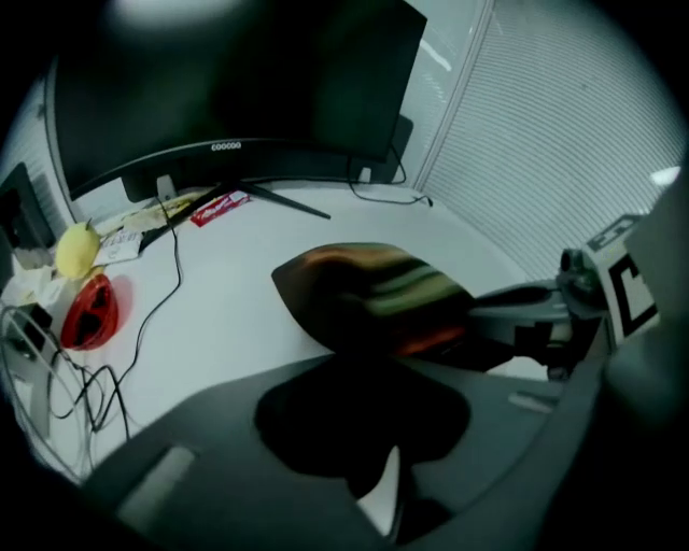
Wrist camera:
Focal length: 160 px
**camera to the point at (235, 284) distance pls
[A] 8.2cm
[B] 16.1cm**
[B]

**Quick one: the point at (284, 169) or the point at (310, 347), which is farther out from the camera?
[A] the point at (310, 347)
[B] the point at (284, 169)**
[B]

**Checking: how far is the point at (297, 221) from my camera right now?
[A] 27.0cm
[B] 57.1cm
[C] 12.8cm
[D] 120.8cm**
[A]

**What is the direct line distance between the point at (297, 221) and the point at (258, 194)?
[A] 18.9cm
[B] 11.1cm**
[B]

**Between the point at (284, 169) and the point at (310, 347), what's the distance?
[A] 23.2cm
[B] 143.8cm
[C] 78.3cm
[D] 42.7cm**
[D]

**camera distance: the point at (258, 194) less than the point at (207, 258)?
[A] No
[B] Yes**
[A]

